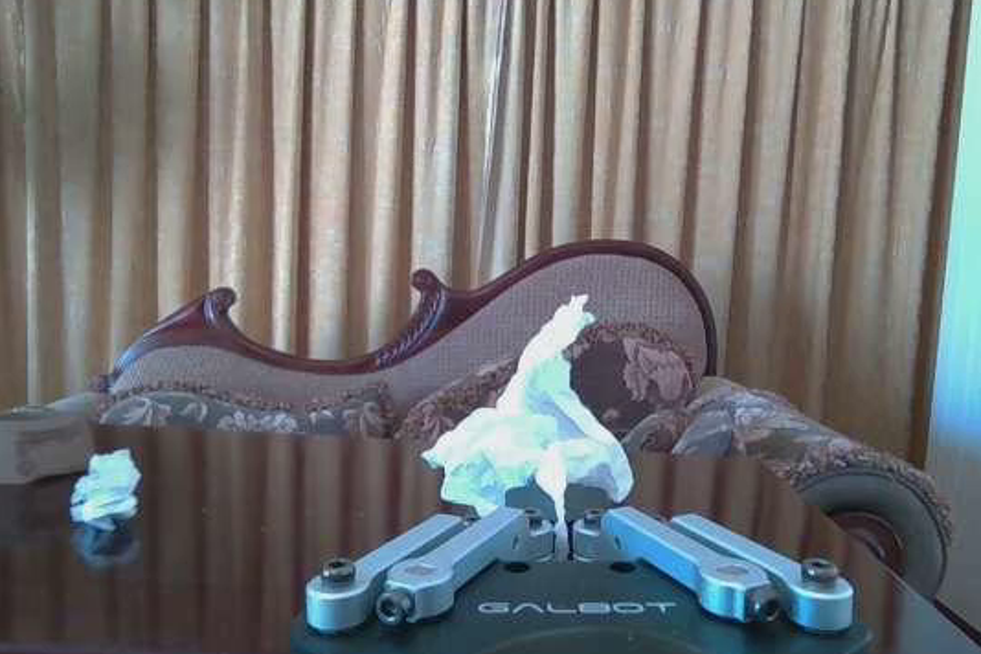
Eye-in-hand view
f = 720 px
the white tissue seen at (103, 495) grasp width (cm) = 4.1
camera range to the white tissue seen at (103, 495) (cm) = 52.3
